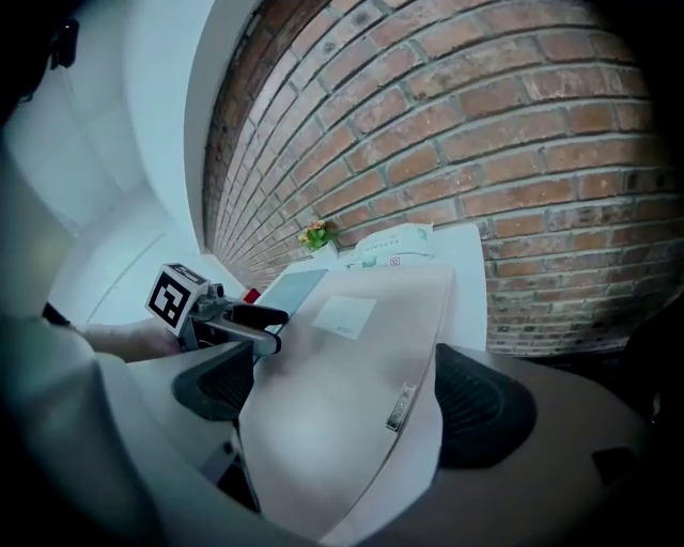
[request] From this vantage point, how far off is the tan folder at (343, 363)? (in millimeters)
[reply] The tan folder at (343, 363) sits about 118 mm away.
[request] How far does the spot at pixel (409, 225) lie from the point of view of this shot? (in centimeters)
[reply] Around 32.1 cm.
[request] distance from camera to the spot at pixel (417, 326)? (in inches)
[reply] About 5.5 in from the camera.
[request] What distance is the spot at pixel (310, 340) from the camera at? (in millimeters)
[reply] The camera is 194 mm from the spot at pixel (310, 340).
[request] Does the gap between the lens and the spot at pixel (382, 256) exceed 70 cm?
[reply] No
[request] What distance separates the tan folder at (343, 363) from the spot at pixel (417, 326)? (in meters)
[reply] Approximately 0.076 m.
